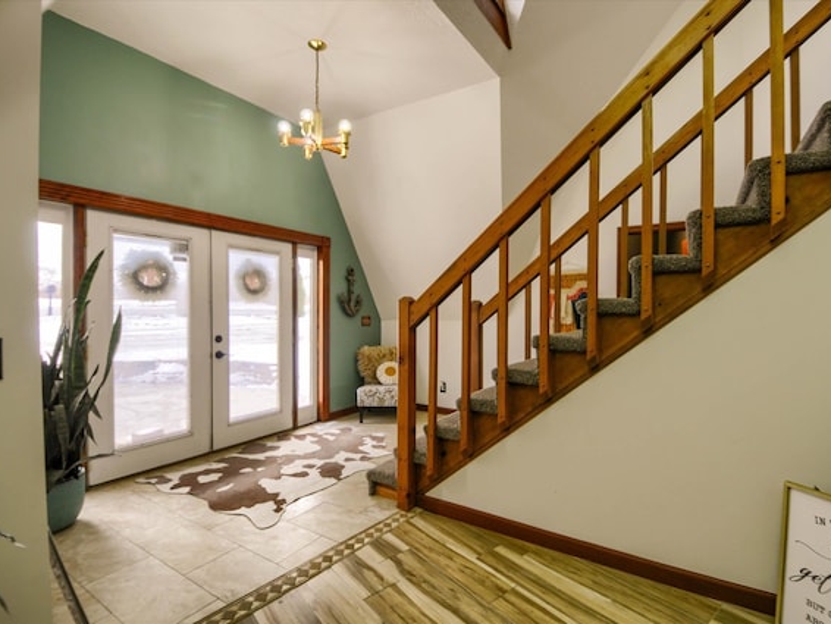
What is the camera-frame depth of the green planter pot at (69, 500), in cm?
224.6
